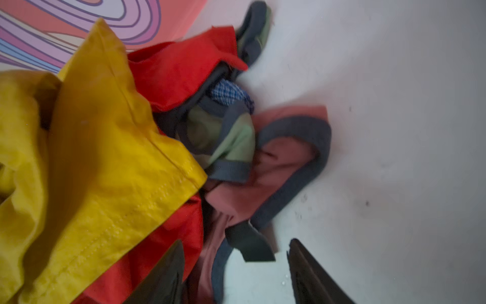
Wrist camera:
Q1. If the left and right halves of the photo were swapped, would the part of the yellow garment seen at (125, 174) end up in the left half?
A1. No.

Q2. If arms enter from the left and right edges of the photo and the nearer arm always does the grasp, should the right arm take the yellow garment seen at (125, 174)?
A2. No.

